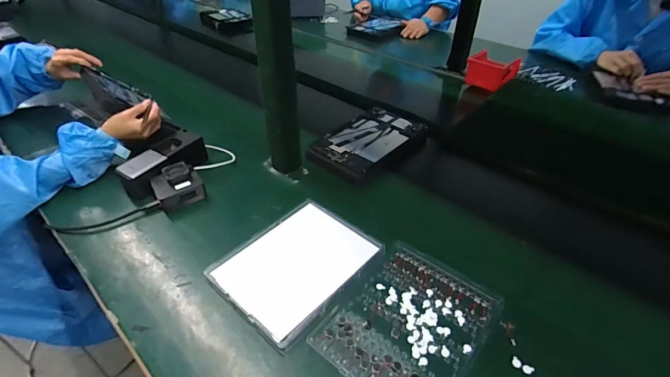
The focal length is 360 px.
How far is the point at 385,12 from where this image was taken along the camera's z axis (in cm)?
155.2

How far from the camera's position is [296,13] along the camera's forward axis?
1.646 m

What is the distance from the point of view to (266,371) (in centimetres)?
42.7

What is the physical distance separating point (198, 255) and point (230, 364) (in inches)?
7.17

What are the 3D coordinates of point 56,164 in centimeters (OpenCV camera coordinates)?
(-49.6, -4.3, 63.6)

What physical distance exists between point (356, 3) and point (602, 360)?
4.981 feet

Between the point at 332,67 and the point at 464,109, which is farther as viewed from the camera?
the point at 332,67

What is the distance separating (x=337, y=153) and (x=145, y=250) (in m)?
0.383

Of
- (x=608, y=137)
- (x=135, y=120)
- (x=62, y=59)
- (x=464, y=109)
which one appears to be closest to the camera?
(x=135, y=120)

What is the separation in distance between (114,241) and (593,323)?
93.0cm

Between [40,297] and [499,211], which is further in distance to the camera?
[499,211]

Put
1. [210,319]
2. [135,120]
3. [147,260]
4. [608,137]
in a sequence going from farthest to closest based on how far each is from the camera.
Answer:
[608,137], [135,120], [147,260], [210,319]

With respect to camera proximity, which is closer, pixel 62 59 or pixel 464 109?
pixel 62 59

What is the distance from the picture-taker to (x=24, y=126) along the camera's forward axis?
88.2 centimetres

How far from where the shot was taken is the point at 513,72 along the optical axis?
1.032 meters

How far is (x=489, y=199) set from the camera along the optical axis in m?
1.240

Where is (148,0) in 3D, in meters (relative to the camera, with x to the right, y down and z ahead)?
(-1.174, -1.184, 2.244)

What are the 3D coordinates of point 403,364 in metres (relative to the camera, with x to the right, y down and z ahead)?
(0.080, 0.205, 0.415)

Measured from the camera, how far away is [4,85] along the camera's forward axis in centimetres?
84.2

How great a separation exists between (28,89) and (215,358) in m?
0.862

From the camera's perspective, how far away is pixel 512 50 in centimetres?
133.1

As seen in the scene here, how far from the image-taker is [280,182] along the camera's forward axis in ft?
2.217

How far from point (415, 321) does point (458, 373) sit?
7.5cm
